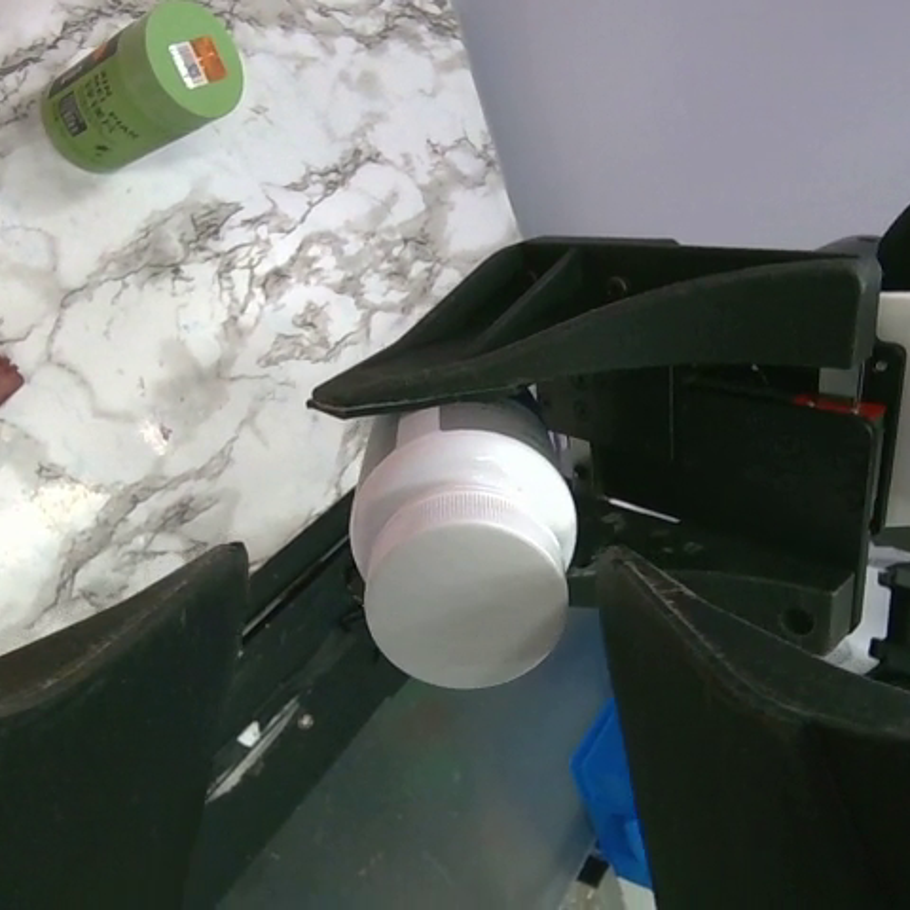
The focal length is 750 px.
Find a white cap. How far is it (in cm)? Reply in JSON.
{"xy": [467, 598], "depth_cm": 14.2}
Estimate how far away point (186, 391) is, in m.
0.445
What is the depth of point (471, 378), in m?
0.171
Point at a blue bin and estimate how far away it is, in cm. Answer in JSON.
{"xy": [601, 763], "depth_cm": 76.9}
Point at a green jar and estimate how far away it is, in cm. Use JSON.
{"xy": [167, 76], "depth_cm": 31.8}
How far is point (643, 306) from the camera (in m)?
0.162
